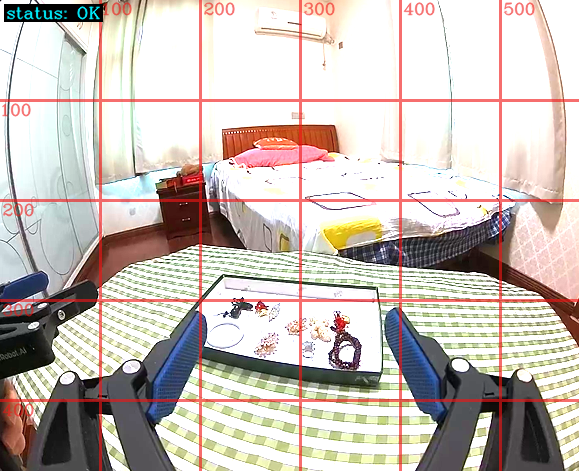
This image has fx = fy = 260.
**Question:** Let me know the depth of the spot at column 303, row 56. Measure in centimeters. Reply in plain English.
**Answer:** The camera's distance to the spot at column 303, row 56 comes out to 247.9 centimeters.

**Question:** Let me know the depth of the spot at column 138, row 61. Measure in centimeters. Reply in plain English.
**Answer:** The estimated depth of the spot at column 138, row 61 from the camera is 170.4 centimeters.

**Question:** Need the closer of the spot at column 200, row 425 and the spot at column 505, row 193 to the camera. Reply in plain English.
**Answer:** In this photo, of the spot at column 200, row 425 and the spot at column 505, row 193, the one closer to the camera is the spot at column 200, row 425.

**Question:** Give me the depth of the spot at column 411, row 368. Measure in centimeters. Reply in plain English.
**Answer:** The camera sees the spot at column 411, row 368 at a depth of 8.3 centimeters.

